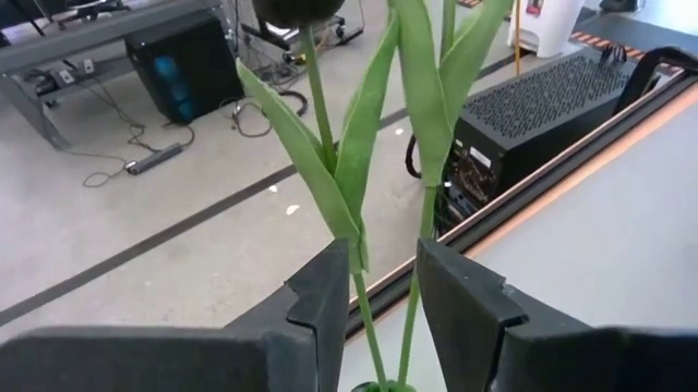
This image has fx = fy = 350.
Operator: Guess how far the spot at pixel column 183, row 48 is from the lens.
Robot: 195 centimetres
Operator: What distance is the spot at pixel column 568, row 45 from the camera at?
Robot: 231 centimetres
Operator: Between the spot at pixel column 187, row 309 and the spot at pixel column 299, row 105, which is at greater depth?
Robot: The spot at pixel column 299, row 105
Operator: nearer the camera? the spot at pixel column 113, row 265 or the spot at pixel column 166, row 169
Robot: The spot at pixel column 113, row 265
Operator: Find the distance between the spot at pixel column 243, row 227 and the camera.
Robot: 158 centimetres
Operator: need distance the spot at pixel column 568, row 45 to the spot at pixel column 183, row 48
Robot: 240 centimetres
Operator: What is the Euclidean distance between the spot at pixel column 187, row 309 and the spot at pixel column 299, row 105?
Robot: 134 centimetres
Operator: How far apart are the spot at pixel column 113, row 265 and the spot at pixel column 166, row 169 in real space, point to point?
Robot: 60 centimetres
